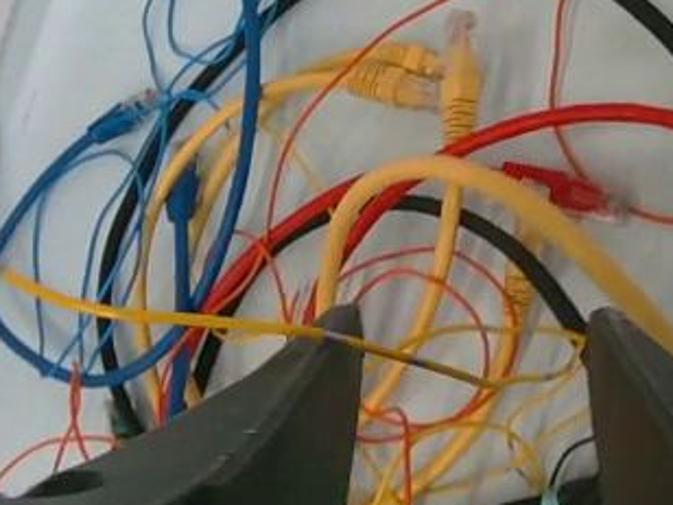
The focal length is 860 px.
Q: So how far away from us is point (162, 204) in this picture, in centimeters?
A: 40.0 cm
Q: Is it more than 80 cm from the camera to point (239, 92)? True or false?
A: false
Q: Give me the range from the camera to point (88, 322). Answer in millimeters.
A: 429 mm
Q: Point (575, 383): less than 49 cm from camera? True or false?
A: true
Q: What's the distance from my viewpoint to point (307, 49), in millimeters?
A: 364 mm
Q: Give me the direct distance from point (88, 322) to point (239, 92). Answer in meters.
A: 0.134 m
